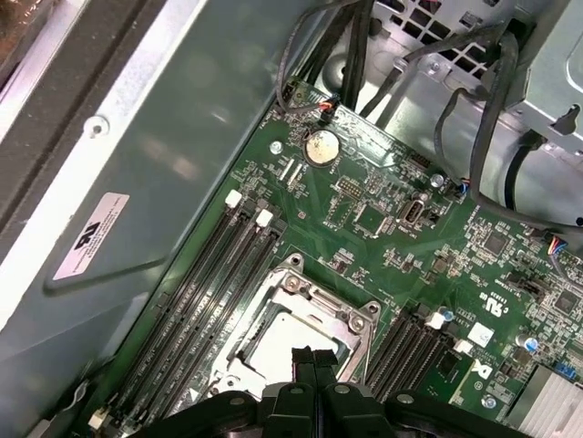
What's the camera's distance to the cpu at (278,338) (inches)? 8.3 in
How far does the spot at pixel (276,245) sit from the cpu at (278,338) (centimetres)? 5.5 cm
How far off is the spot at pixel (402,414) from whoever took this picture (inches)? 4.0 in
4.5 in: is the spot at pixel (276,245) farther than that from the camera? yes
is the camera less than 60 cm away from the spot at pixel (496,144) yes
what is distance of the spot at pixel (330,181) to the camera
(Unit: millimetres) 221 mm
